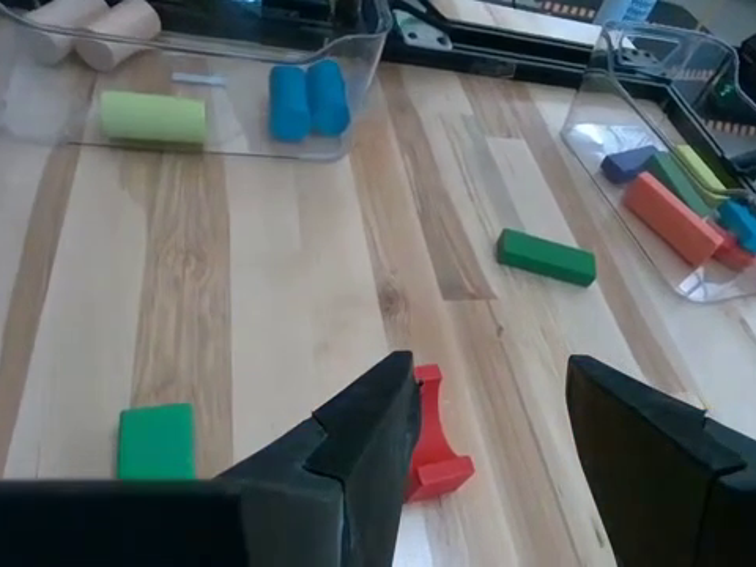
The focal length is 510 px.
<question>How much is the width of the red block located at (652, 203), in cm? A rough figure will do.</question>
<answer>Close to 3cm.</answer>
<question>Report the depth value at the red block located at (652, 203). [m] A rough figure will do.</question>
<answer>It's roughly 0.45m from the lens.</answer>
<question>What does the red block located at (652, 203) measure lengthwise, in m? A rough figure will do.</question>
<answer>Roughly 0.09m at its longest.</answer>
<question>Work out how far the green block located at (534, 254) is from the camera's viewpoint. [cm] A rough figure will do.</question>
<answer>Estimated at 37cm.</answer>
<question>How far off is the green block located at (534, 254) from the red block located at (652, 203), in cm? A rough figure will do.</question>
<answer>It's about 15cm.</answer>
